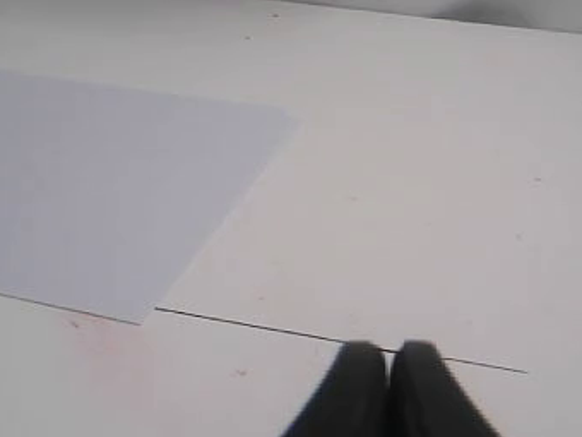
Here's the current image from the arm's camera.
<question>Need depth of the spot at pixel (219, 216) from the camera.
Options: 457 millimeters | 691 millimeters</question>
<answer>457 millimeters</answer>
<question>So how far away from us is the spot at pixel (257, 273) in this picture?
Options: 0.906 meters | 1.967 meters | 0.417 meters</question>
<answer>0.417 meters</answer>
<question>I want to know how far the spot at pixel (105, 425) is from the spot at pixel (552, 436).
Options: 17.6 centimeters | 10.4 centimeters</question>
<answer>17.6 centimeters</answer>
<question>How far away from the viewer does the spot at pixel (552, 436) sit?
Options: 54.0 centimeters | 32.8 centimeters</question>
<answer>32.8 centimeters</answer>
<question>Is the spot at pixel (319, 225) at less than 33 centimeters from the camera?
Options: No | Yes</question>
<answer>No</answer>
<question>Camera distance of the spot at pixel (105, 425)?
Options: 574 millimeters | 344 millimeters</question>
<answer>344 millimeters</answer>
